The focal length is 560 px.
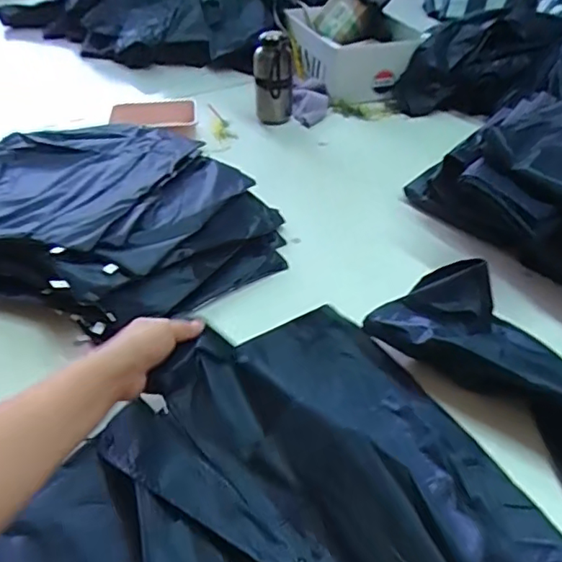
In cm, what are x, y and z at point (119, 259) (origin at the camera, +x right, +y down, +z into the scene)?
(-18.5, -2.5, 63.7)

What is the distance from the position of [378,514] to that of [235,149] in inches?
30.68

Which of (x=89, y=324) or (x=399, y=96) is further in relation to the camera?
(x=399, y=96)

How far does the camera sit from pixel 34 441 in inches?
14.74

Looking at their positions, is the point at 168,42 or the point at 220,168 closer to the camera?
the point at 220,168

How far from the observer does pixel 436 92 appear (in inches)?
48.44

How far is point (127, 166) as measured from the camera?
2.755 feet

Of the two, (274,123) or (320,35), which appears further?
(320,35)

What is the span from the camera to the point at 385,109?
1275mm

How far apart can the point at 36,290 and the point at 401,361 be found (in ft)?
1.447

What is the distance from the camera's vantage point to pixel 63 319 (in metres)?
0.665

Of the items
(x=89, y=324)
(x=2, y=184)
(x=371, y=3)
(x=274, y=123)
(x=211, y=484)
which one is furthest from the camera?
(x=371, y=3)

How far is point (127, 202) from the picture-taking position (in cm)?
71.3

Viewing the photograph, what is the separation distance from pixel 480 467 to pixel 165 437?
29.6cm

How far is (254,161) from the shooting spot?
1008 millimetres

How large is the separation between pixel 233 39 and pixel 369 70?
1.668ft

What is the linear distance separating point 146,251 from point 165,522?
32.0 cm

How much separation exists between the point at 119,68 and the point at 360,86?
1.941 feet

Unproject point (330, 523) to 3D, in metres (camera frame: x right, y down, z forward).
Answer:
(0.040, 0.198, 0.456)

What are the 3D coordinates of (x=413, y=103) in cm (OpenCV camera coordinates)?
(29.8, -39.9, 125.1)

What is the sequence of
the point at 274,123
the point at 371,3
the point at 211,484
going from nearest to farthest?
1. the point at 211,484
2. the point at 274,123
3. the point at 371,3

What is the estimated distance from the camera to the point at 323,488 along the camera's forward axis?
18.21 inches

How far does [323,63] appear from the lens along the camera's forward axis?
1382 millimetres
